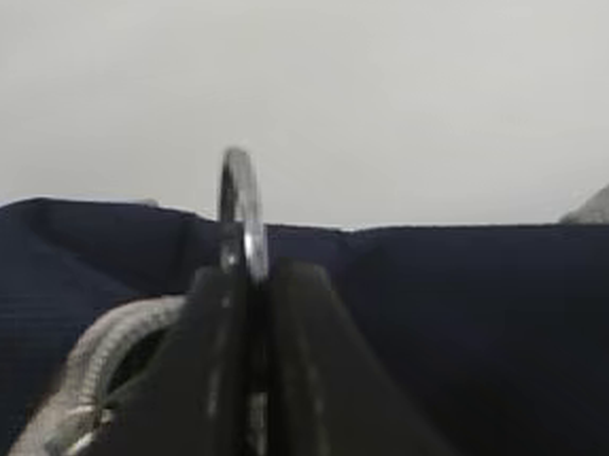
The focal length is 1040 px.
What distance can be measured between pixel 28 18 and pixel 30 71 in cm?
4.5

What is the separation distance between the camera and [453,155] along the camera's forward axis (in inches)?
18.45

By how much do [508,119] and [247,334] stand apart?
391 millimetres

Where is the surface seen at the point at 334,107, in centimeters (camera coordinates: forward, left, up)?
(49.7, -1.4, 5.8)

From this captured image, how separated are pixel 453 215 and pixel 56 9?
26.5cm

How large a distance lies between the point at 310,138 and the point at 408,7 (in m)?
0.099

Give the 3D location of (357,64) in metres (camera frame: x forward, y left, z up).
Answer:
(0.512, -0.026, 0.081)

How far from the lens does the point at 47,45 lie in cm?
55.5

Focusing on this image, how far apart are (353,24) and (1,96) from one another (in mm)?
188

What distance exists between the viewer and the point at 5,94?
0.535 meters

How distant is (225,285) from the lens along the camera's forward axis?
0.110 metres

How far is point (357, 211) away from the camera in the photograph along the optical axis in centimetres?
45.7

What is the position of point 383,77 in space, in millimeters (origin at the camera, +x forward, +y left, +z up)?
(504, -38, 73)

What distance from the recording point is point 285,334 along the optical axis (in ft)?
0.329

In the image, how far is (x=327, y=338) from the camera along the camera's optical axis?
9.9 cm

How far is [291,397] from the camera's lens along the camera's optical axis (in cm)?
9.1

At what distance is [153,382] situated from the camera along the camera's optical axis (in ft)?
0.300
